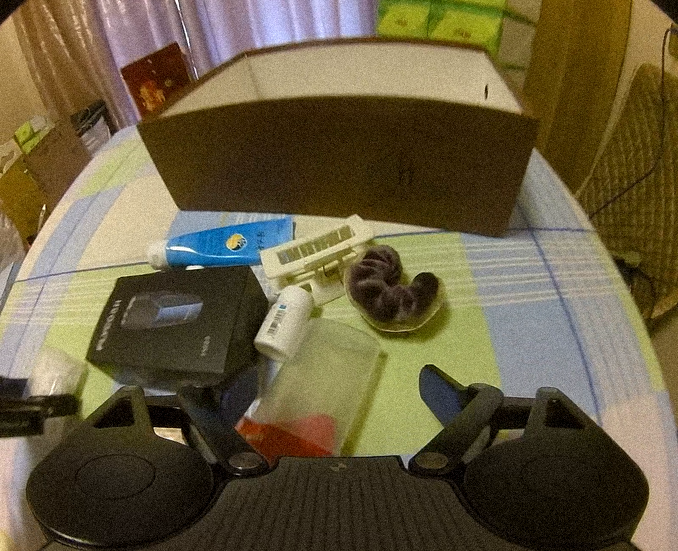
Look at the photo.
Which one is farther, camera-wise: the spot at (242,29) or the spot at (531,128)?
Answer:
the spot at (242,29)
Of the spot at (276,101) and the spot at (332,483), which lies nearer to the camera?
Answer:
the spot at (332,483)
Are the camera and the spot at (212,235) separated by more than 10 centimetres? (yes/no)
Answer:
yes
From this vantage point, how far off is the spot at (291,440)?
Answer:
14.9 centimetres
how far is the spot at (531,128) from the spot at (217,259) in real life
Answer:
26.7 centimetres
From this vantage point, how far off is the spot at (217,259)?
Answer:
26.3 centimetres
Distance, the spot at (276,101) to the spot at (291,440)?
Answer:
21.6 centimetres
